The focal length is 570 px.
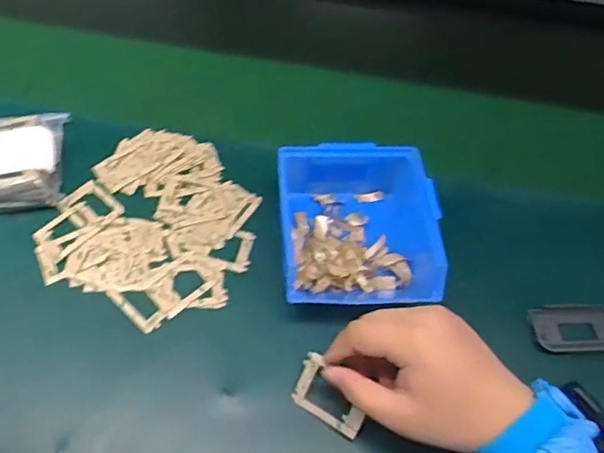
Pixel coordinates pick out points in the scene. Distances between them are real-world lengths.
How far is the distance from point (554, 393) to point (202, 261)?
274 millimetres

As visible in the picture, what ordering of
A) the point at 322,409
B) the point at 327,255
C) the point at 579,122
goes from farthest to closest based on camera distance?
the point at 579,122, the point at 327,255, the point at 322,409

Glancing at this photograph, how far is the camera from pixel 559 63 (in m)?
1.229

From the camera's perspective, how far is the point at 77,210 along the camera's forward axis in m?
0.503

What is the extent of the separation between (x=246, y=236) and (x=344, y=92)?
25.0 centimetres

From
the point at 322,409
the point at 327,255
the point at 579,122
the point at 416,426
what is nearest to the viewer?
the point at 416,426

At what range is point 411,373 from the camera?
38.5cm

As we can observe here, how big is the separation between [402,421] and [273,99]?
444 mm

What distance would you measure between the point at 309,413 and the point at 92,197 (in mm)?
268

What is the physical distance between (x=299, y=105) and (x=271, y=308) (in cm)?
31.7

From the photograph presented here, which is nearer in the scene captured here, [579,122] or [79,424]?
[79,424]

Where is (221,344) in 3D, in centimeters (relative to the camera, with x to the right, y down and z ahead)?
(-6.6, 9.3, 46.0)

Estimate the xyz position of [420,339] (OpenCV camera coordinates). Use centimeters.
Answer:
(7.3, 7.0, 37.8)

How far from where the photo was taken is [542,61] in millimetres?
1268

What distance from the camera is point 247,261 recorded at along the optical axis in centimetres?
49.9

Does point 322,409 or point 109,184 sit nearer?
point 322,409

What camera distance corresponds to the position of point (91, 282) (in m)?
0.469

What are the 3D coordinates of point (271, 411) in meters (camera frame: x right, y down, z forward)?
(-0.026, 0.137, 0.439)

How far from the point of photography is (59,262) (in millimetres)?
474

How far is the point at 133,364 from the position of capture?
0.444 m

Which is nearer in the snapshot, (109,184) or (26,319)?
(26,319)

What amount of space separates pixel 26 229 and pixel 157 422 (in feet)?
0.682

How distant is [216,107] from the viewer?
29.20 inches
